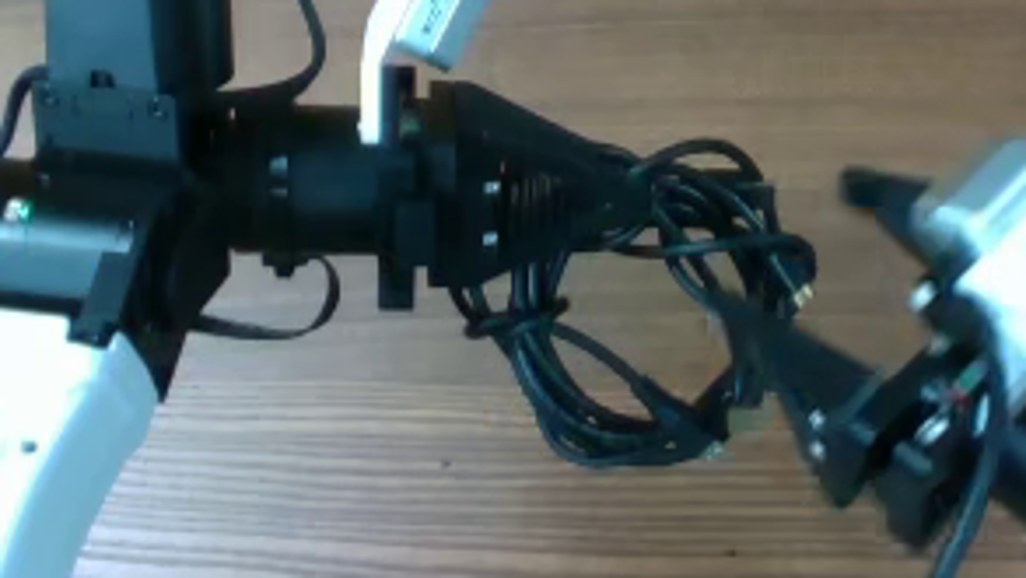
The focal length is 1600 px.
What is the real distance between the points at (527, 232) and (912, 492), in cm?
19.6
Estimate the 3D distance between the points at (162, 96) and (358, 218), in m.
0.084
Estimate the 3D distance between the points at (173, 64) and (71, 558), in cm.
17.0
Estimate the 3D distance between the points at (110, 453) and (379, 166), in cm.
13.0
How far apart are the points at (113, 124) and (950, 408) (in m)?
0.293
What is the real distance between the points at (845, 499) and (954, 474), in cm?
4.1
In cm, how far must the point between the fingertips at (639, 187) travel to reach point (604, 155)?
1.9
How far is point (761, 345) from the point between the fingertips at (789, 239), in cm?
4.1
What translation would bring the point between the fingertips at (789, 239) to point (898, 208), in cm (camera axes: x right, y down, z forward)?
3.8, -1.1, 0.7
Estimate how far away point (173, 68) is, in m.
0.548
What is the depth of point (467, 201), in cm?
59.6
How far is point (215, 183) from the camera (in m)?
0.548
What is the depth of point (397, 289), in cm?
57.1
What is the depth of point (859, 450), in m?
0.480
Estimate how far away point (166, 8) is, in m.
0.536
